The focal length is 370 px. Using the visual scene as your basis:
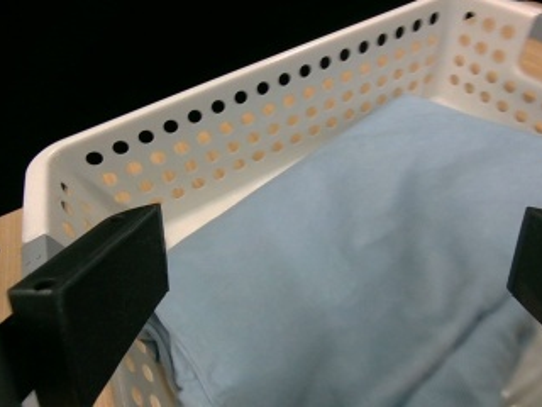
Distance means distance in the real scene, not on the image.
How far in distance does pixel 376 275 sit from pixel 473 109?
183 mm

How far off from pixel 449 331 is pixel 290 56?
17.5cm

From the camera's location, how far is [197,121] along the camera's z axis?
0.742 feet

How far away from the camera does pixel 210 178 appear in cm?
25.2

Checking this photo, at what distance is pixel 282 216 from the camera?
20.7 cm

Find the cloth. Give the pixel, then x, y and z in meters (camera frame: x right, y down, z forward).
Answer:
(381, 223), at (0.056, 0.010, 0.183)

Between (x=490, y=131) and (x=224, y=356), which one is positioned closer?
(x=224, y=356)

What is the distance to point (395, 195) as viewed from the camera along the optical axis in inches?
7.68

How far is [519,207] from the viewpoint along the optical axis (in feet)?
0.540

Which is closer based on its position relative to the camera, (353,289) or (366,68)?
(353,289)

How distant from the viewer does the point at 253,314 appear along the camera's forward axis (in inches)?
6.75

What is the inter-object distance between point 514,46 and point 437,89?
7.1cm

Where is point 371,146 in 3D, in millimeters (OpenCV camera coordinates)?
(64, -36, 230)

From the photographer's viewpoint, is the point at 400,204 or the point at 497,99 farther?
the point at 497,99

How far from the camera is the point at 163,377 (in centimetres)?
16.3

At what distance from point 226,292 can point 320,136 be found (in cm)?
14.2

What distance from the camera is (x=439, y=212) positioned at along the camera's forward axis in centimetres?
17.3

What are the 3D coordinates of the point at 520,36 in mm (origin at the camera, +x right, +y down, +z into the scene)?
(156, -104, 216)
